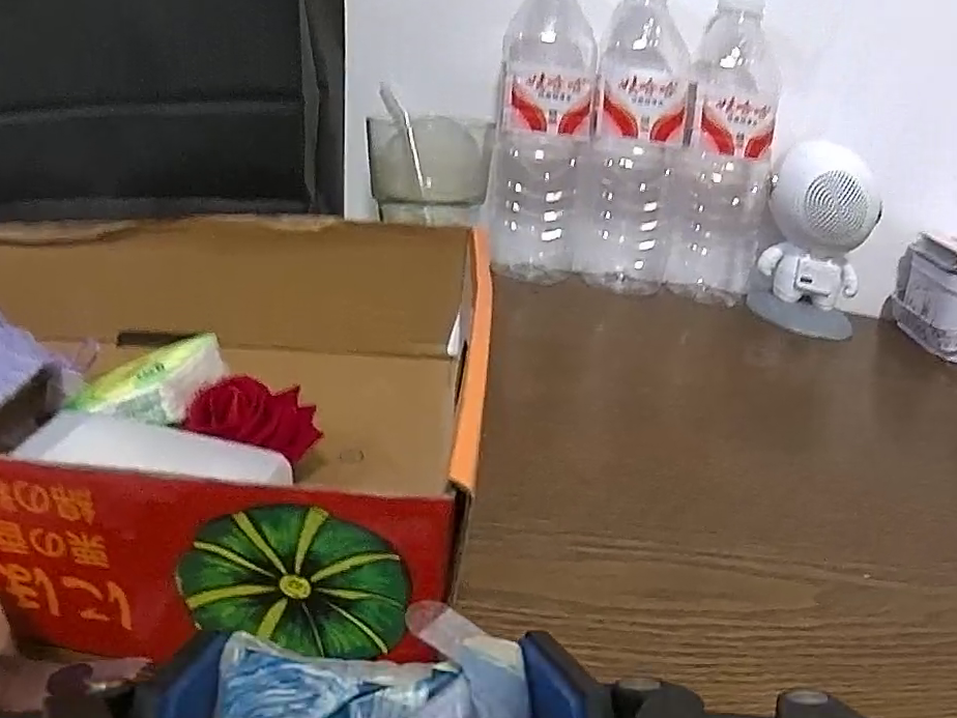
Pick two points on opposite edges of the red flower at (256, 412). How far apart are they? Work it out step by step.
Actual span ≈ 5.0 cm
Opposite edges: (198, 393), (322, 435)
Span in the image = √((322 − 198)² + (435 − 393)²) = 131 px
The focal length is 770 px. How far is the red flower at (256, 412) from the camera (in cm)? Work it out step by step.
Distance = focal length × actual span / span in the image = 770 × 5.0 / 131 = 29.4 cm
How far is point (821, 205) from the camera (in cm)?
43.2
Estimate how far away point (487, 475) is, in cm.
31.1
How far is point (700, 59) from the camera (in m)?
0.430
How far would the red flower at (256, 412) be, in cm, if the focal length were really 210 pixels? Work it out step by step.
Distance = focal length × actual span / span in the image = 210 × 5.0 / 131 = 8.0 cm
